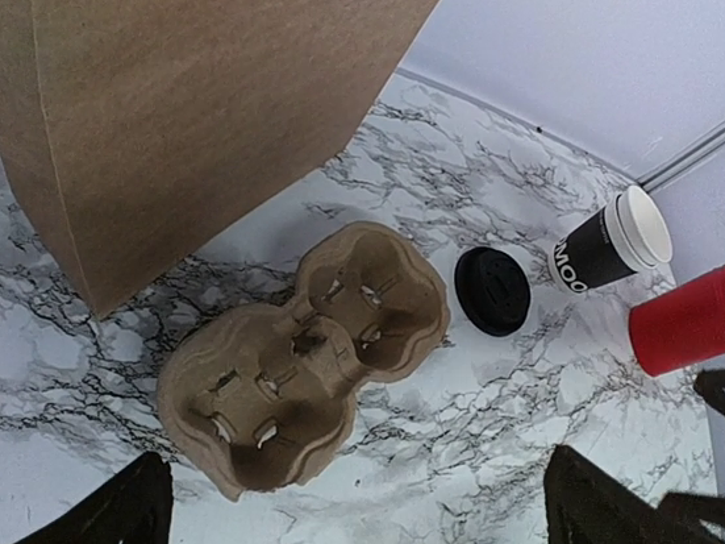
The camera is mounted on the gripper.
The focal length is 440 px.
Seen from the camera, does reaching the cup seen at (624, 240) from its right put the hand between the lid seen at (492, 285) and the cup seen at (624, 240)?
no

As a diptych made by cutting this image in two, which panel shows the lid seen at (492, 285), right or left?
right

